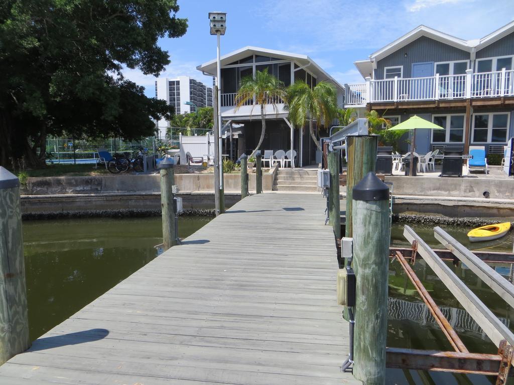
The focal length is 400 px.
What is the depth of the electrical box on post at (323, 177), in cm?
747.7
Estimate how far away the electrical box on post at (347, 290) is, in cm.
270.1
